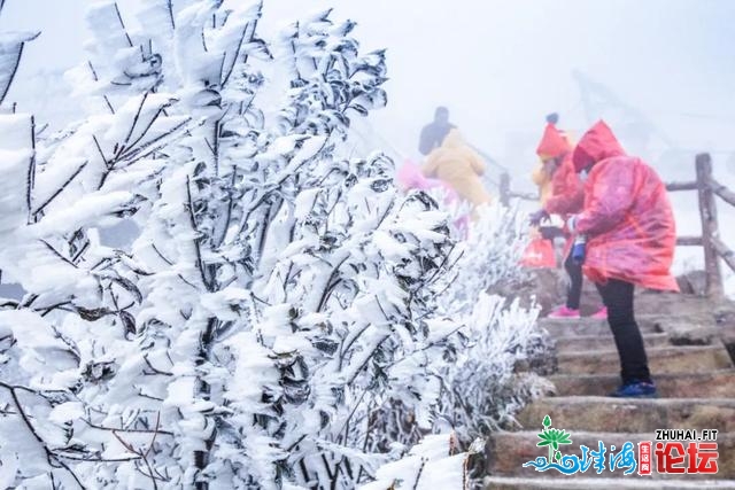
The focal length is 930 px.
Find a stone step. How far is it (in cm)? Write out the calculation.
Pixel: (527, 450)
Opposite edges: (486, 452), (734, 457)
Span in the image = √((734 - 486)² + (457 - 452)²) = 248 px
Real span ≈ 124.4 cm
Depth = focal length × real span / span in the image = 930 × 124.4 / 248 = 466.5 cm
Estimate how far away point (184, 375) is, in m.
2.769
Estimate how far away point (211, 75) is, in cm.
280.5
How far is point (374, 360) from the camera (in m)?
2.964
